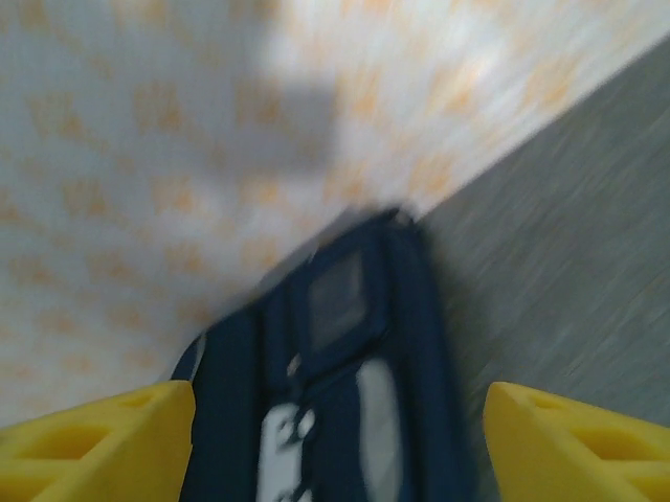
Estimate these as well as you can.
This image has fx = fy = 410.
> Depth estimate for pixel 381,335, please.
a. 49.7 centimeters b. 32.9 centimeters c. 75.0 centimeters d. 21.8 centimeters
b
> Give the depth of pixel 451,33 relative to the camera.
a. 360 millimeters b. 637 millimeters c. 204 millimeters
a
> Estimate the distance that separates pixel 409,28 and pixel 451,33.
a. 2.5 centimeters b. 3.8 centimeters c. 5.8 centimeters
b
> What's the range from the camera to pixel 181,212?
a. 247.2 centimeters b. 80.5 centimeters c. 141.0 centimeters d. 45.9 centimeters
d
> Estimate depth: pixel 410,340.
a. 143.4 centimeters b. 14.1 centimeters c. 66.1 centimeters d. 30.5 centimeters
d
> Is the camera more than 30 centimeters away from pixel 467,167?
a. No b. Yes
b
